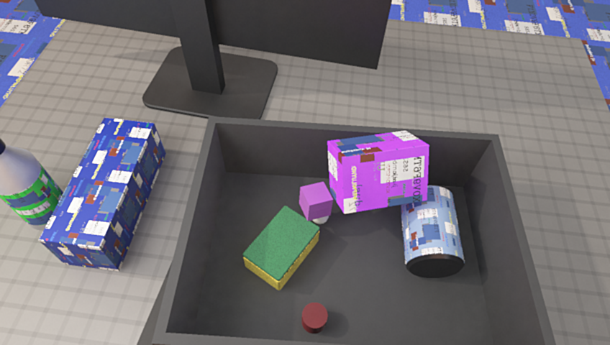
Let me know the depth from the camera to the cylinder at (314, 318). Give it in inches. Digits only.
20
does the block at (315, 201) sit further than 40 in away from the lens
No.
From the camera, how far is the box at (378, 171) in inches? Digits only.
20
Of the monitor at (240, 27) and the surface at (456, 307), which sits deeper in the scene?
monitor at (240, 27)
